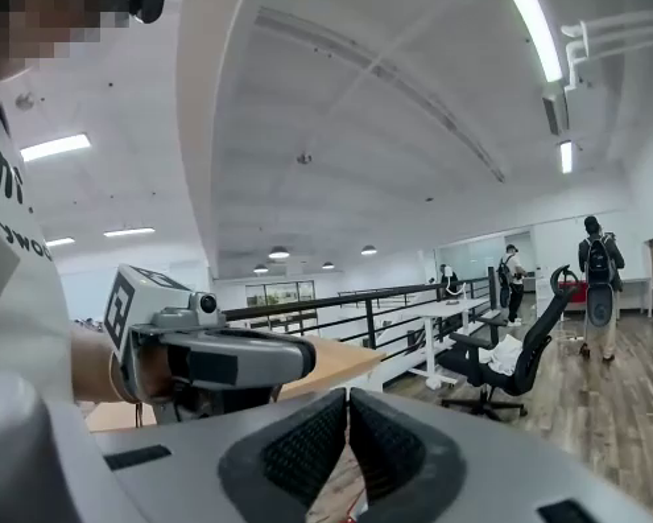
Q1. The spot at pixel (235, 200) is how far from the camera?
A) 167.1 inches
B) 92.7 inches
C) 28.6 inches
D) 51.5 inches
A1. A

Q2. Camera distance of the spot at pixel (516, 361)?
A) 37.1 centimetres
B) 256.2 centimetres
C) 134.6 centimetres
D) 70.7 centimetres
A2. D

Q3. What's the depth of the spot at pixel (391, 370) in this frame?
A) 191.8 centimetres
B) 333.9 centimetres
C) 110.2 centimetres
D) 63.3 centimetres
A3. A

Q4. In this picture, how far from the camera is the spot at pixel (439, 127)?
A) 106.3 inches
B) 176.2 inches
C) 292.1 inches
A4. A

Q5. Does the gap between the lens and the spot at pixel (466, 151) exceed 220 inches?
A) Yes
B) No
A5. B

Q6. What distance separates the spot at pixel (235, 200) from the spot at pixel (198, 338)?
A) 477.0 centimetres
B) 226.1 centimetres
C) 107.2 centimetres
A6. A

